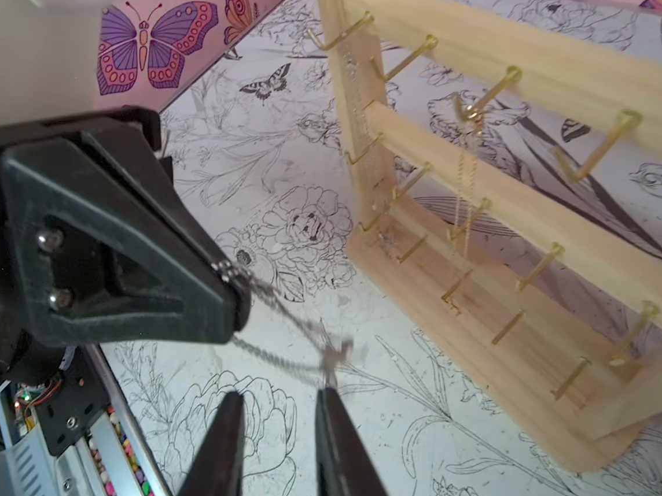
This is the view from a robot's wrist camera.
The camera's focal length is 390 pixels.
Q: How much up-down offset separates the hook at (629,119) from the TCP's approach line in the tool frame?
A: 5 cm up
Q: Distance from the jaw tips to the hook at (629,119) along the approach axis?
A: around 7 cm
Q: what's the side-to-side gap from the fingers to the pale wooden stand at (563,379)
A: 21 cm right
Q: Tell me whether the hook at (629,119) is left or right of the end effector.
A: right
Q: Depth to the pale wooden stand, please.
A: around 29 cm
